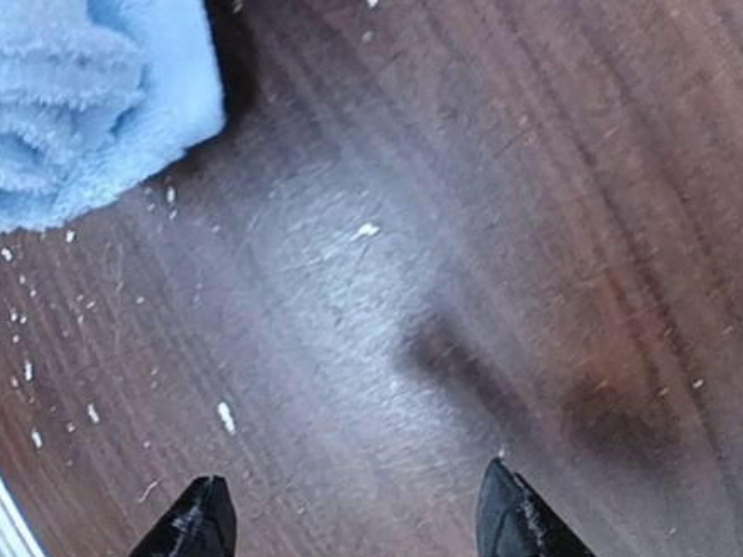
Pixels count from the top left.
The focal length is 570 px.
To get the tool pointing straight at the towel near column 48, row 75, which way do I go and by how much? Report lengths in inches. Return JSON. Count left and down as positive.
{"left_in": 2.2, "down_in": -2.8}

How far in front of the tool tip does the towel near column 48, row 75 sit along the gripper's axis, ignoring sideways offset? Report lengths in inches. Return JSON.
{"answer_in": 1.2}

